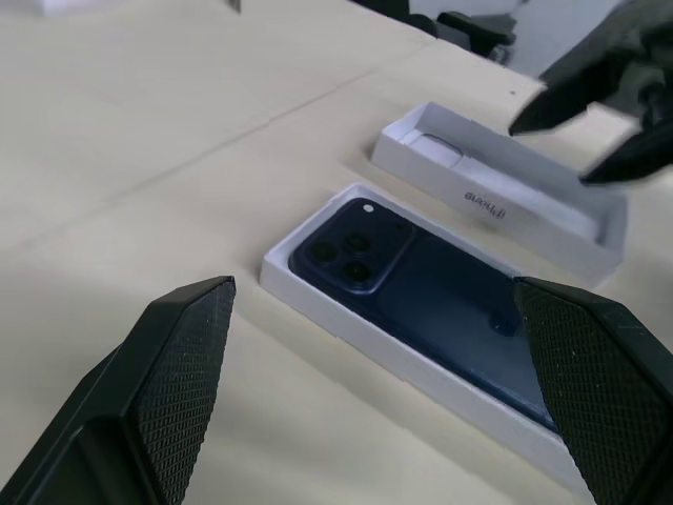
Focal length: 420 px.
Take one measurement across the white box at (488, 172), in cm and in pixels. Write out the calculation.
True size ≈ 19.1 cm
Endpoints: (399, 121), (623, 250)
Apparent size = √((623 - 399)² + (250 - 121)²) = 258 px
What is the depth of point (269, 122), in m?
0.33
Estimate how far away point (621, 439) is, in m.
0.06
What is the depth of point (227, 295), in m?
0.10
